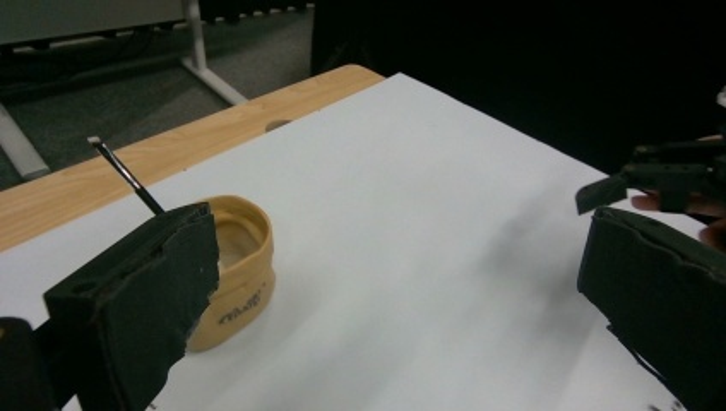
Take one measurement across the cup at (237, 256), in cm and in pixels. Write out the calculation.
Real span: about 9.7 cm
Opposite edges: (228, 337), (245, 199)
Apparent span = sqrt((245 - 228)^2 + (337 - 199)^2) = 139 px
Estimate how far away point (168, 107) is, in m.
1.50
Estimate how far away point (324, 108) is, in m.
0.51
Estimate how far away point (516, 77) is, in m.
1.18
